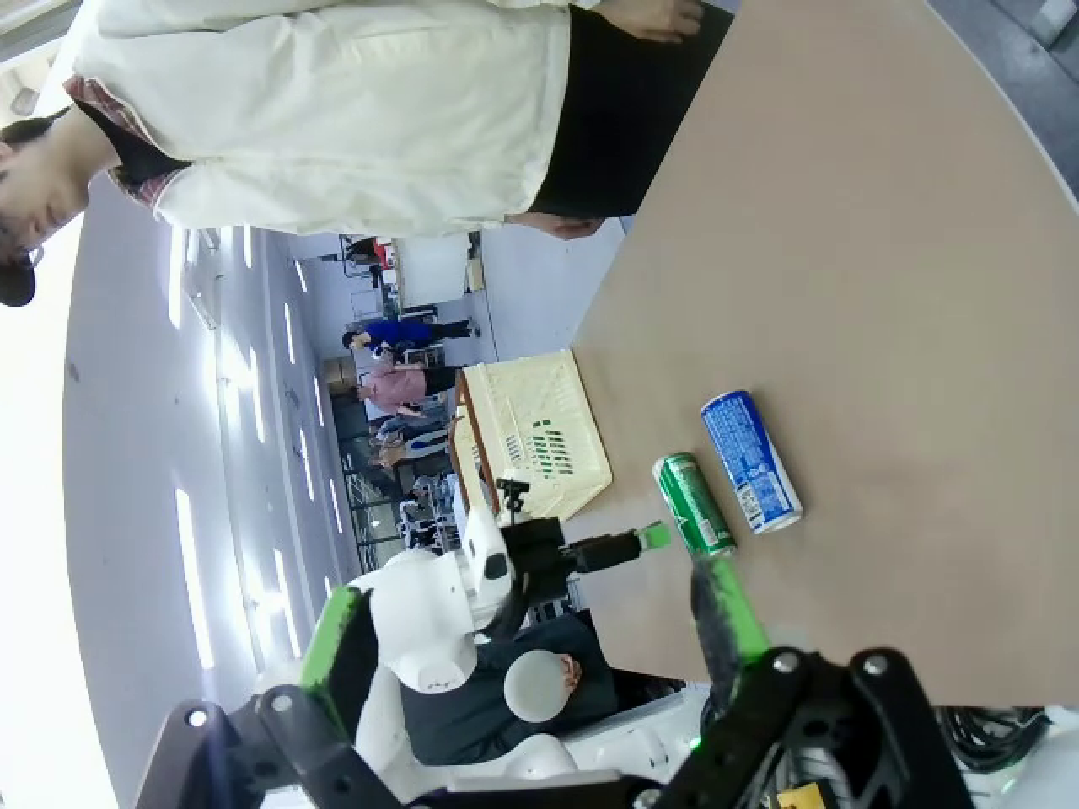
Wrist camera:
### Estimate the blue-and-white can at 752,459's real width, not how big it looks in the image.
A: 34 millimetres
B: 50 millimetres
B

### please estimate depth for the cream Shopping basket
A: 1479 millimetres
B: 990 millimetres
B

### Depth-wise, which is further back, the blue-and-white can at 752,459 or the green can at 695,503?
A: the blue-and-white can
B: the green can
B

